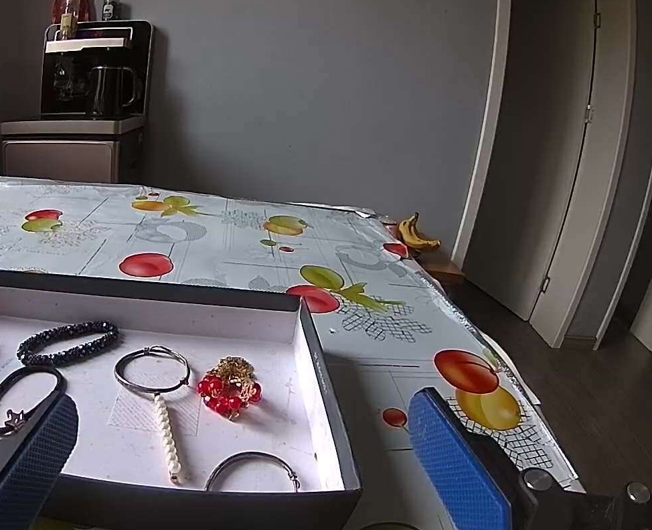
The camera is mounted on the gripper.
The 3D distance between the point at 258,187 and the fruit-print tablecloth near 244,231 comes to 0.97 m.
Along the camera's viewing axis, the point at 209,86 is 1.29 m out.
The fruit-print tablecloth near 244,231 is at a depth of 0.52 m.
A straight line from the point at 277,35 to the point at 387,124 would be 0.50 m long.
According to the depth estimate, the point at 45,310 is 0.25 m from the camera.
